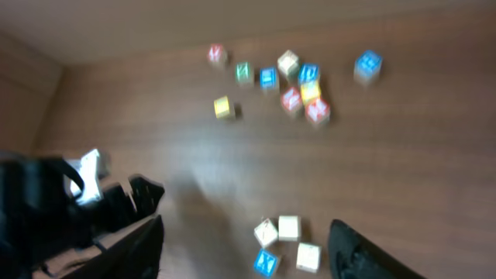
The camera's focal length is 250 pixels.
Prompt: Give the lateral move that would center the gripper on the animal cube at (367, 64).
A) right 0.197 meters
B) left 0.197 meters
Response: A

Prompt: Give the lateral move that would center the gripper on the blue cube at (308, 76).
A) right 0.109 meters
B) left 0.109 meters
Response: A

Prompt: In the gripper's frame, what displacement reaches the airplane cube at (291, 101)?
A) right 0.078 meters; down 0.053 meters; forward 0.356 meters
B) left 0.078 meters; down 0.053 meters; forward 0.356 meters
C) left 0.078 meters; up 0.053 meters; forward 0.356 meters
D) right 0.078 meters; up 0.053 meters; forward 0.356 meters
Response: A

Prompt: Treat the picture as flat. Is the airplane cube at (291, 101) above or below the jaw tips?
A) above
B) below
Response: A

